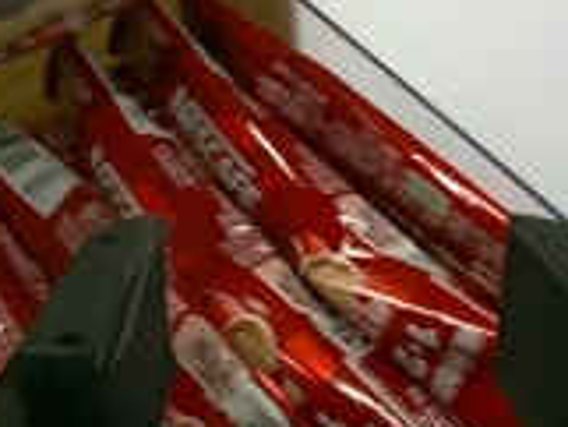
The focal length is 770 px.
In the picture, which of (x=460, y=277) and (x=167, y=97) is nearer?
(x=460, y=277)

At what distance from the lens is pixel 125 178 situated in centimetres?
17.1

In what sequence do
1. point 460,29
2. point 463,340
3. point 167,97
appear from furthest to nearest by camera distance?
point 460,29 → point 167,97 → point 463,340

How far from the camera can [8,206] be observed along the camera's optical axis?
165mm

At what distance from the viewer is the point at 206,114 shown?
178 millimetres

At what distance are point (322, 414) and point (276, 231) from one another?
0.042 meters

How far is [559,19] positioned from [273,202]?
200 mm

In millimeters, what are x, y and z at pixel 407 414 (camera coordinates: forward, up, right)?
(140, -37, 23)

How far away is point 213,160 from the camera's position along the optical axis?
17.7 centimetres

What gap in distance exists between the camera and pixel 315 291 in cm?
16.0

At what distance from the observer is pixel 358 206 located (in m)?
0.167

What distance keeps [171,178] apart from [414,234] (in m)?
0.055

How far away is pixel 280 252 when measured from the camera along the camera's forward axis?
0.537ft

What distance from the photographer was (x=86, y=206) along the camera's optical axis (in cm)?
15.9

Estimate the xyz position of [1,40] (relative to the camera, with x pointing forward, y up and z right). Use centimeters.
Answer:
(14.8, 3.4, -5.5)

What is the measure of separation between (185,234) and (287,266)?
0.023 meters

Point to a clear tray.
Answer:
(403, 100)

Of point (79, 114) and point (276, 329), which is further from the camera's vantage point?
point (79, 114)
